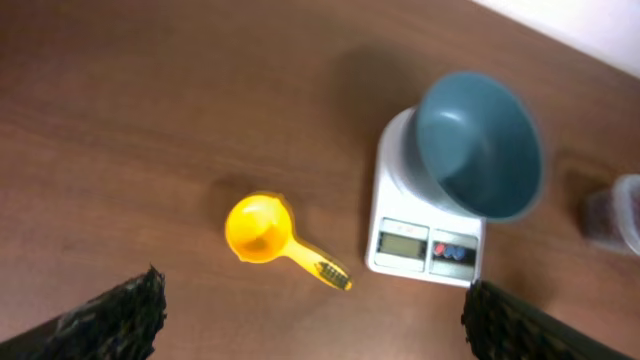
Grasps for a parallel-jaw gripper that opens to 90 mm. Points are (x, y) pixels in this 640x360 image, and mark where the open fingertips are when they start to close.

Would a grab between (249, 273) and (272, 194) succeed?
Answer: Yes

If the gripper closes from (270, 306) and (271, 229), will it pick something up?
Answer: No

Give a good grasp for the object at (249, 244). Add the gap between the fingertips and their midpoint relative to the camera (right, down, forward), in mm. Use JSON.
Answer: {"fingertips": [[258, 274], [283, 199]], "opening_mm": 84, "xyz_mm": [-52, 58, 345]}

